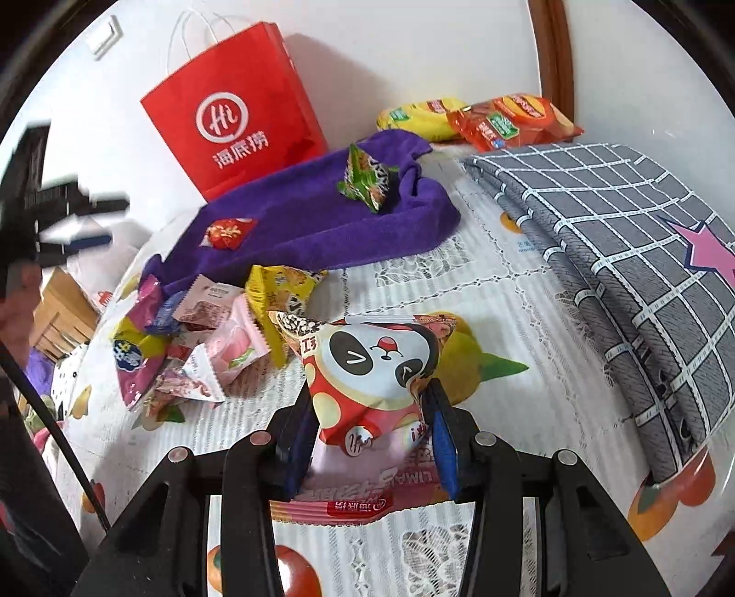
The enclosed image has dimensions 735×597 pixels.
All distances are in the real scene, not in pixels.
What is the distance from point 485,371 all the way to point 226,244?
314 millimetres

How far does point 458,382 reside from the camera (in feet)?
0.48

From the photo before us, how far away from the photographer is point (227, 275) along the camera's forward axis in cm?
23.0

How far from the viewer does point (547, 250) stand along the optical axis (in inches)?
6.80

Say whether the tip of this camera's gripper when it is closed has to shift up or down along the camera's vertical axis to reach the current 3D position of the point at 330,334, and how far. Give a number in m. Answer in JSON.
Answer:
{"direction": "up", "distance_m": 0.030}

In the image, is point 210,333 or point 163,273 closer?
point 210,333

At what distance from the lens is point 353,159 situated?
0.777ft

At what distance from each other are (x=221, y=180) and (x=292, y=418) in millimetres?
460

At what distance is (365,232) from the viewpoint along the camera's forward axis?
205mm

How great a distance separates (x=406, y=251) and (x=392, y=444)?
16.5 cm

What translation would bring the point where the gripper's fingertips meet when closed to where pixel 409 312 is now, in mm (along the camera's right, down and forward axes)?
(23, -37, 59)

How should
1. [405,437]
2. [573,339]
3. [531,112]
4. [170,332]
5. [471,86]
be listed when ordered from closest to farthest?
[405,437] → [573,339] → [170,332] → [531,112] → [471,86]

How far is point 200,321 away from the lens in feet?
0.68

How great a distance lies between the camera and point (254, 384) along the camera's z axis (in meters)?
0.18

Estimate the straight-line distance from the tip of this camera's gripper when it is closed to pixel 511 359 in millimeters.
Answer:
81

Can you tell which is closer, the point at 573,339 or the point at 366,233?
the point at 573,339

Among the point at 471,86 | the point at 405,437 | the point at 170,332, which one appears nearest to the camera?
the point at 405,437

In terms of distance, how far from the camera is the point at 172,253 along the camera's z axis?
30.4 cm

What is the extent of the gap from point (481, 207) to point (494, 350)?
0.495 feet

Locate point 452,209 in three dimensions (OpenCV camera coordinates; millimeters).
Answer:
(68, -88, 224)

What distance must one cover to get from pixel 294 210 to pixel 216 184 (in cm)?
20.7

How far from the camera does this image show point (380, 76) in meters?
0.37

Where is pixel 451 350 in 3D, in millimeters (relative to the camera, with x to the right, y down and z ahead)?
(46, 22, 161)

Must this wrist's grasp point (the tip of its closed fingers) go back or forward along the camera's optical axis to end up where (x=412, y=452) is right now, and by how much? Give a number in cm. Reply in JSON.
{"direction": "back", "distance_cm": 4.8}

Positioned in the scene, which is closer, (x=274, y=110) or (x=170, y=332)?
(x=170, y=332)

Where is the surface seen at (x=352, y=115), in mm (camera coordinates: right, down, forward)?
(-39, -364, 430)

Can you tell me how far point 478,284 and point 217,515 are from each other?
23.5cm
